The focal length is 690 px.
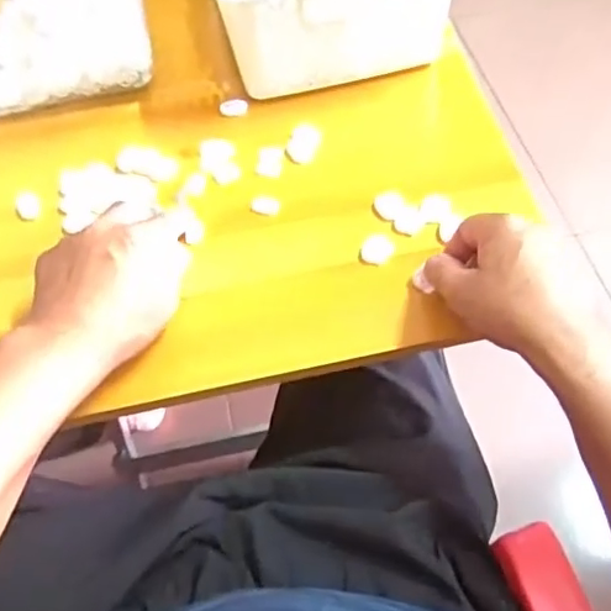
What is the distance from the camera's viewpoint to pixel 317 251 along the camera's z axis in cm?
51.9

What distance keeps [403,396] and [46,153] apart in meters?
0.352

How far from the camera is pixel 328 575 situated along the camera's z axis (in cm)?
43.5

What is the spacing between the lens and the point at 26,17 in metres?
0.670

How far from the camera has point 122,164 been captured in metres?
0.563

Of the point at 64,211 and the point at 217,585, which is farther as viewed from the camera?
the point at 64,211

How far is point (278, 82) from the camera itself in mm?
576

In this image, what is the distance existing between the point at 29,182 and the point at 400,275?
1.008 ft

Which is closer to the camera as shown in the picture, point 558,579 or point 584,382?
point 584,382

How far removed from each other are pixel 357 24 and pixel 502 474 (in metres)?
0.620

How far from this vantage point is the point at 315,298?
1.668 ft

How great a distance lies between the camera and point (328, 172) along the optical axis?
550mm

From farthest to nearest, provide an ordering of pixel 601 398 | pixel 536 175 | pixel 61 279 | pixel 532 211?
pixel 536 175, pixel 532 211, pixel 61 279, pixel 601 398

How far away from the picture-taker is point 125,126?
23.47 inches

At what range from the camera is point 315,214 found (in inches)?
20.98

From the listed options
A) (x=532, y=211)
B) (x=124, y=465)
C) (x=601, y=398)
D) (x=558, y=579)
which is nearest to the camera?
(x=601, y=398)

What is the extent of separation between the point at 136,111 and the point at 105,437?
0.445 meters

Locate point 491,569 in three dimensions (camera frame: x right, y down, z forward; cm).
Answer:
(11.3, 16.0, 41.8)

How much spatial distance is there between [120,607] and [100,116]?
0.391 meters

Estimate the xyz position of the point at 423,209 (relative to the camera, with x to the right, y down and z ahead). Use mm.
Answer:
(90, -73, 518)

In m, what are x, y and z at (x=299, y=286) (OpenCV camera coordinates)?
(-0.004, -0.014, 0.513)

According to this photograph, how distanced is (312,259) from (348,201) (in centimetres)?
5.6

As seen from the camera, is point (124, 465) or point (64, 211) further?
point (124, 465)
